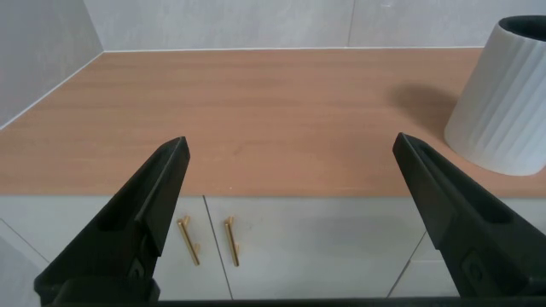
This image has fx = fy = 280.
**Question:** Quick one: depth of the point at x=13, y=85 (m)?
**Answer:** 0.590

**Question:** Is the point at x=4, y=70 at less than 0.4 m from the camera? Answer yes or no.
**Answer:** No

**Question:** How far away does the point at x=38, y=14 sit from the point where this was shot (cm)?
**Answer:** 64.7

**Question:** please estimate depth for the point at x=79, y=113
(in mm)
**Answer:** 580

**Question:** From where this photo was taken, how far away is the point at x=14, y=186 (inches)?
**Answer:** 16.6

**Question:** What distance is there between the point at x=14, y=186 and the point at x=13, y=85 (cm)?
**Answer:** 30.8

